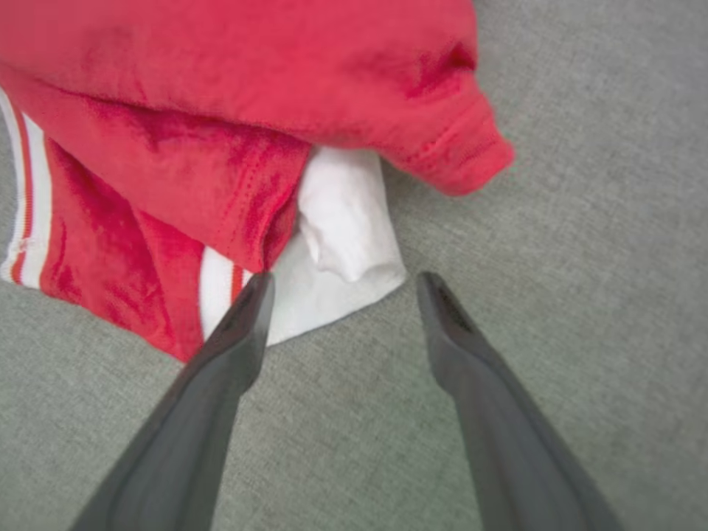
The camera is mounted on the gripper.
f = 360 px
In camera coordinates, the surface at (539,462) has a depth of 6 centimetres.
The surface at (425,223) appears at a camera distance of 13 centimetres.
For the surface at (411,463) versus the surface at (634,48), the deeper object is the surface at (634,48).
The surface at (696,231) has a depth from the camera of 13 centimetres.
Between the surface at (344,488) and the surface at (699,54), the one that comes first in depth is the surface at (344,488).
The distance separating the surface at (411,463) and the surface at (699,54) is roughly 20 centimetres.
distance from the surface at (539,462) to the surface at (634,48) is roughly 17 centimetres
